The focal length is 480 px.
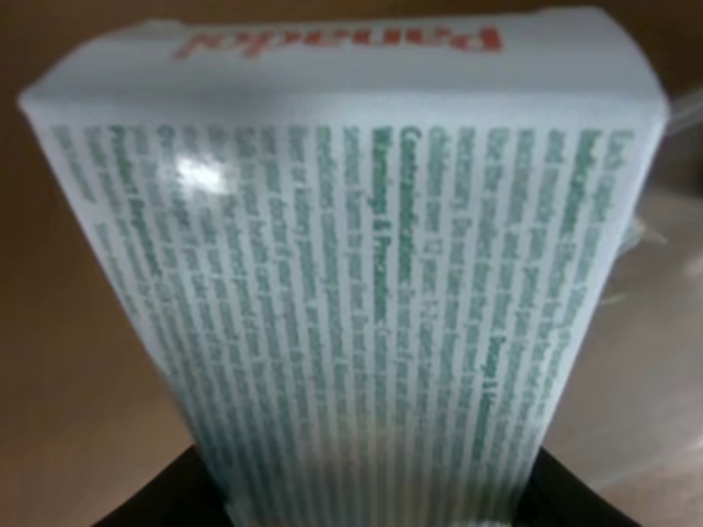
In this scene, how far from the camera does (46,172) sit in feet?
0.992

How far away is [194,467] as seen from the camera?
0.070m

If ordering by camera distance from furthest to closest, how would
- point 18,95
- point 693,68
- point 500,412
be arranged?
point 18,95, point 693,68, point 500,412

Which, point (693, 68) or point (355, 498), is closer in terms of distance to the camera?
point (355, 498)

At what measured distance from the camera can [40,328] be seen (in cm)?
31.0

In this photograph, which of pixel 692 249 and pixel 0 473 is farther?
pixel 0 473

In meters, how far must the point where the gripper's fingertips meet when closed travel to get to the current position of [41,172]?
0.300

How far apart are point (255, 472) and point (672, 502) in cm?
34.5

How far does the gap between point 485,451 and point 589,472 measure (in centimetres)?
29.8

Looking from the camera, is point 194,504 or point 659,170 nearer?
point 194,504

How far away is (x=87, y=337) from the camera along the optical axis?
30.9 centimetres

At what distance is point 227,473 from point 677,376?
12.56 inches

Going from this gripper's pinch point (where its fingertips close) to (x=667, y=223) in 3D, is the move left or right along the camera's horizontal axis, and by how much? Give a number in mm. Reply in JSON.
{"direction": "right", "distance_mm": 192}

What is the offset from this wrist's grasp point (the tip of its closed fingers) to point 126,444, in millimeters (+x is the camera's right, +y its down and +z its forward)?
(-149, 84, 218)

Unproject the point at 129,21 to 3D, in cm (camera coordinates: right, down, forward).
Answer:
(-13.5, -14.7, 29.2)

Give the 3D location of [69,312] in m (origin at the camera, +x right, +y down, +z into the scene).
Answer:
(-0.180, 0.031, 0.309)

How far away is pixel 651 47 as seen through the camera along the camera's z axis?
0.278 metres

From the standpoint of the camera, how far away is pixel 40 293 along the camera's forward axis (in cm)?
30.9

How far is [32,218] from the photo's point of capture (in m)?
0.305

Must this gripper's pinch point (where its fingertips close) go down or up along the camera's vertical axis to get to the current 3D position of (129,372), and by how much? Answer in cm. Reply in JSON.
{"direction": "down", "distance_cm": 3.6}

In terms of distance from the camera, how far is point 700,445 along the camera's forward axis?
0.296 metres

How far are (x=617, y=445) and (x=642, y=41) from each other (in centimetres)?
25.3

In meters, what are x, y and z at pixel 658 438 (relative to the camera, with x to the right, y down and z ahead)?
(0.198, 0.113, 0.297)

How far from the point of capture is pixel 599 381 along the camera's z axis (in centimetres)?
29.6

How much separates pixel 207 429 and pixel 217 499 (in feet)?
0.051

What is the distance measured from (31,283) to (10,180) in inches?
2.58

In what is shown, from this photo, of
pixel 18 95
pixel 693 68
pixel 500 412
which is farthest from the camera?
pixel 18 95
